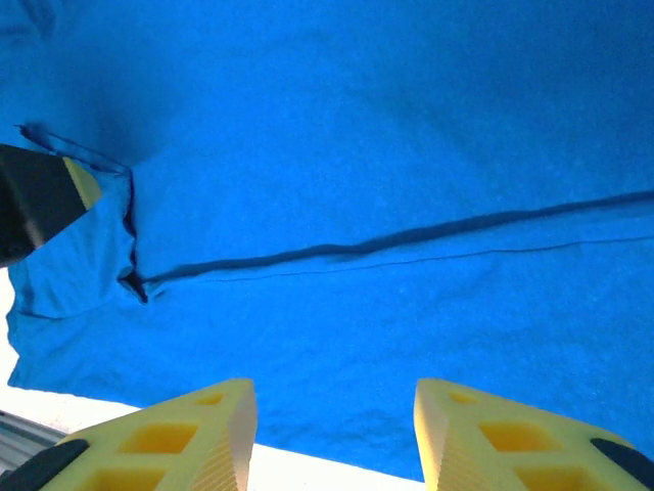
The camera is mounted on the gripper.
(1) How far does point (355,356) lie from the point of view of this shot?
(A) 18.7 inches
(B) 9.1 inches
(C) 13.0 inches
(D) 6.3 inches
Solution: B
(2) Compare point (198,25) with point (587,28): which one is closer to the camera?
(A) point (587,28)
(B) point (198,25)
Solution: A
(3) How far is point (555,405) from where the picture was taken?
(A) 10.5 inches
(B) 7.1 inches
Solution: B
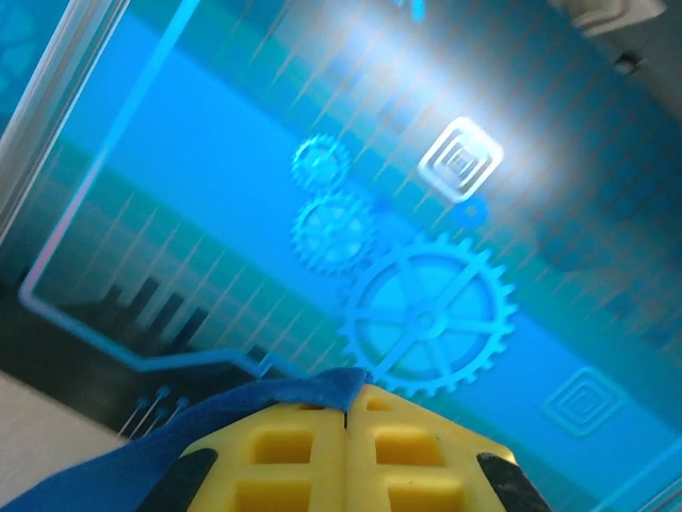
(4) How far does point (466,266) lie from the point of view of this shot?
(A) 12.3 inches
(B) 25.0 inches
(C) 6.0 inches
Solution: B
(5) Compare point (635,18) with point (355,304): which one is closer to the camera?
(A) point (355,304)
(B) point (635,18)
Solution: A
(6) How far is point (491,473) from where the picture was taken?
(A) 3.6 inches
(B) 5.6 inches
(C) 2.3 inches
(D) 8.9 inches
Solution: C
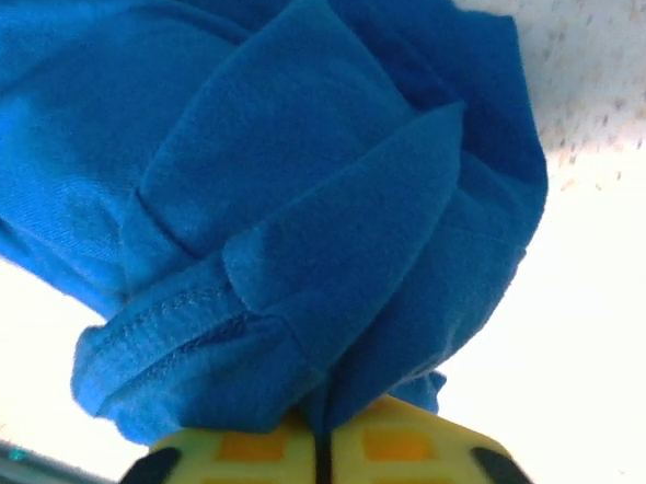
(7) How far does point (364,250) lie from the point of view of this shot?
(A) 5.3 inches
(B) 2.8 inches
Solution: B
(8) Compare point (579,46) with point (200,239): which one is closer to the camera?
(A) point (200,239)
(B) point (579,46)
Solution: A
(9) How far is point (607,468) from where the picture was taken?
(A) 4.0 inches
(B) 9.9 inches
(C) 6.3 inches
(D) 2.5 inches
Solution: C
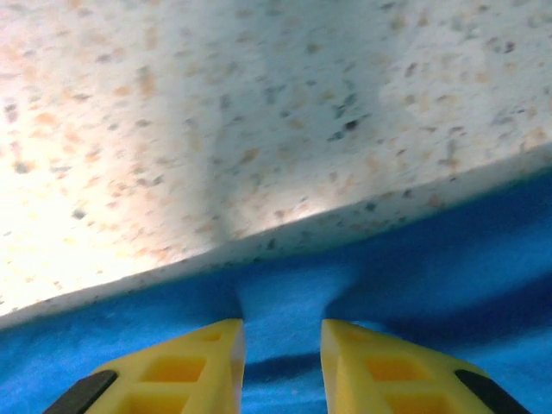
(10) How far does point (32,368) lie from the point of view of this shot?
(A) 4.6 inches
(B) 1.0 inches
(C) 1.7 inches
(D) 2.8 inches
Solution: A
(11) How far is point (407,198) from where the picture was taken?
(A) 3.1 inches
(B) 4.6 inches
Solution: A
